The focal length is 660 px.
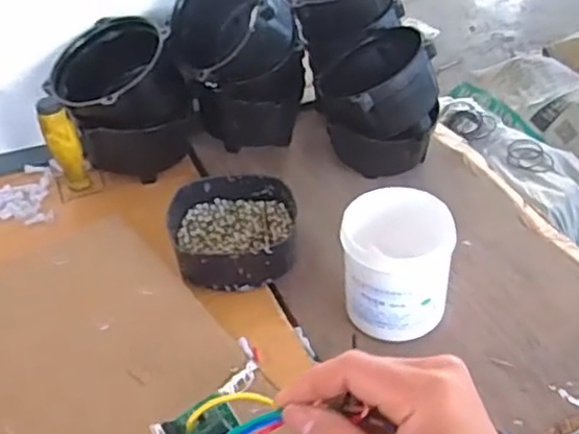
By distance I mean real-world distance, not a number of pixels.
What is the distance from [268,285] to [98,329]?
15.5 cm

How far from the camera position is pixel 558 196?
4.664ft

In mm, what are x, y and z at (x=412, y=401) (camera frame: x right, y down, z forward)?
(57, 86, 297)

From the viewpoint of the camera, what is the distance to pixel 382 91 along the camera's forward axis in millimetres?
699

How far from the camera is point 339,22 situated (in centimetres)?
77.2

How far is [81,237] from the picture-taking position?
0.715 m

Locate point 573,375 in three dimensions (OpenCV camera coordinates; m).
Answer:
(0.249, 0.139, 0.545)

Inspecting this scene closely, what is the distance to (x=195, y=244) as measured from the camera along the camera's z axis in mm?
679

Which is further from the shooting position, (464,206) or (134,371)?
(464,206)

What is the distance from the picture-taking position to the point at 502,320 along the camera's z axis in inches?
23.29

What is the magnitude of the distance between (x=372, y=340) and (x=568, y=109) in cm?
168.3

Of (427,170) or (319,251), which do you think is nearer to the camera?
(319,251)

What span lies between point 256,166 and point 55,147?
0.693 ft

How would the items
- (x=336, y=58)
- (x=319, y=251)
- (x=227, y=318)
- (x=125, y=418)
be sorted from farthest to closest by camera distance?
(x=336, y=58) → (x=319, y=251) → (x=227, y=318) → (x=125, y=418)

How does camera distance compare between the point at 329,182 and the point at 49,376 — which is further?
the point at 329,182

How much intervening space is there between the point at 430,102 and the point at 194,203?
271 millimetres

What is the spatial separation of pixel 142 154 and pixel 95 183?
6.3 cm

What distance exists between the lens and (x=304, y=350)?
1.944 ft

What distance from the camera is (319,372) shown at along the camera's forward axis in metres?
0.324

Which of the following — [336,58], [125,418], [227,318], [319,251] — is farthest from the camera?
[336,58]

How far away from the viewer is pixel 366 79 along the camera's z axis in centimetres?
76.8

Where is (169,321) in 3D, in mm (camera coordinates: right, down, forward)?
(-102, 94, 605)

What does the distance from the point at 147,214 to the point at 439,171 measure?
13.11 inches
